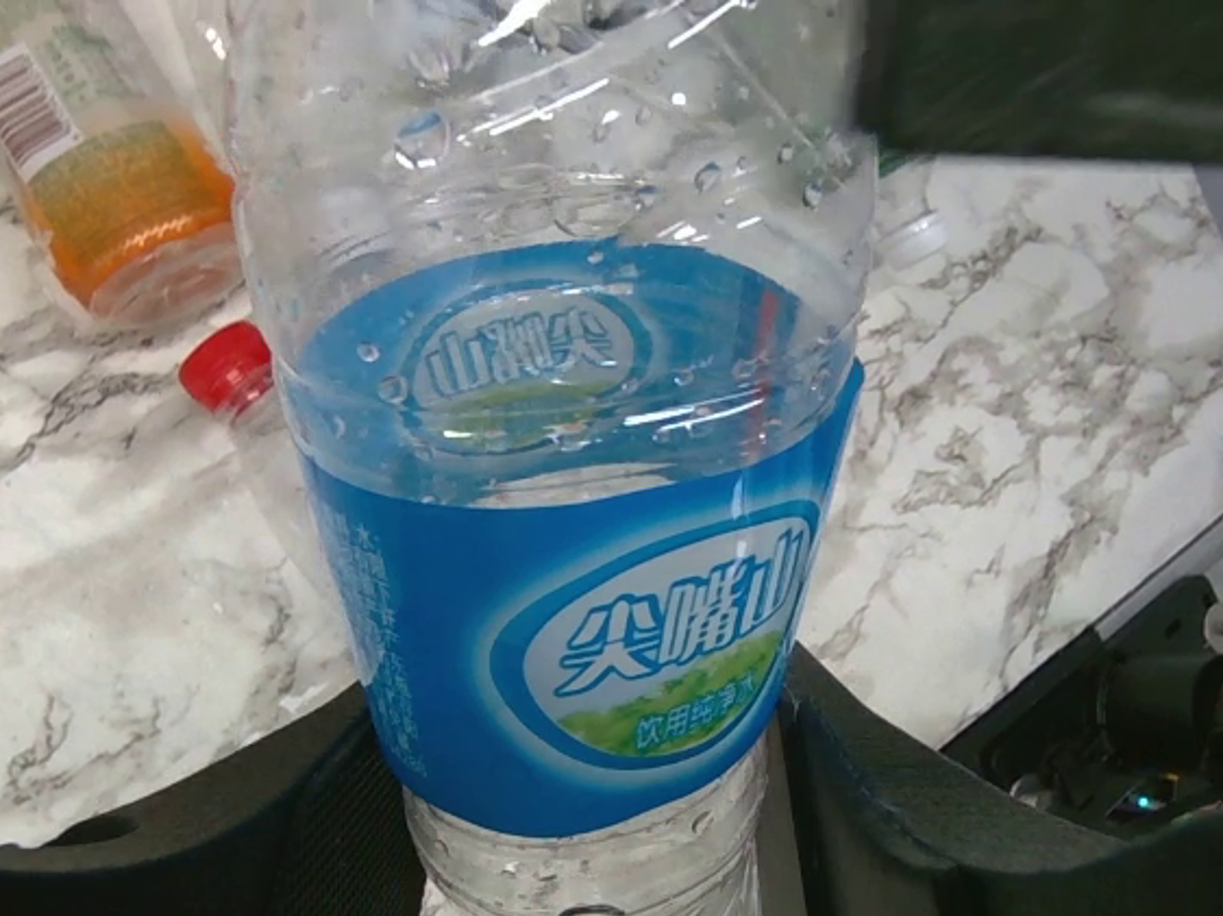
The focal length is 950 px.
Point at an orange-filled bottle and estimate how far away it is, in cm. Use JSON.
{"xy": [125, 186], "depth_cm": 28.5}
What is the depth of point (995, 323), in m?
0.52
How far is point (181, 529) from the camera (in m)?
0.34
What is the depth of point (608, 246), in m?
0.07
